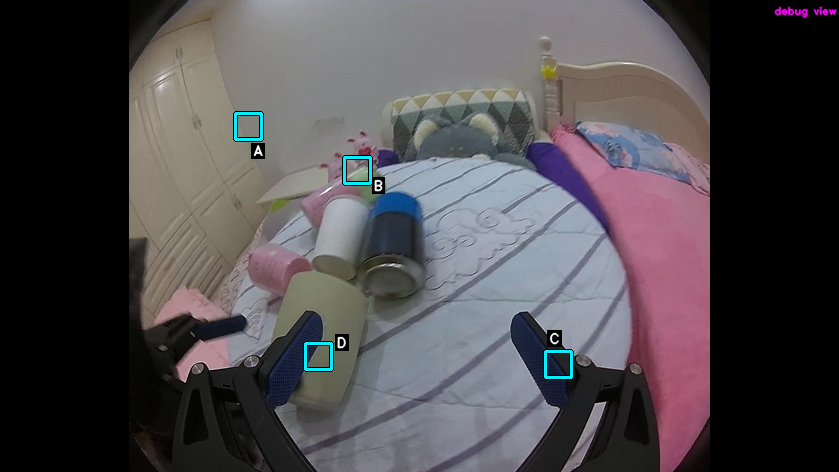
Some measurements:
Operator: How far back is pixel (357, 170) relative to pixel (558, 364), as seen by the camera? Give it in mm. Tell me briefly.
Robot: By about 283 mm.
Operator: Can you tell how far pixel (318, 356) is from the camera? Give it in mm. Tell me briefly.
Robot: Approximately 128 mm.
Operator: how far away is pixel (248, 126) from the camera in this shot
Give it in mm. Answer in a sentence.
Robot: Pixel (248, 126) sits about 1307 mm away.
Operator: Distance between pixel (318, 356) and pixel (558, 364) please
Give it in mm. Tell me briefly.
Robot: About 143 mm.
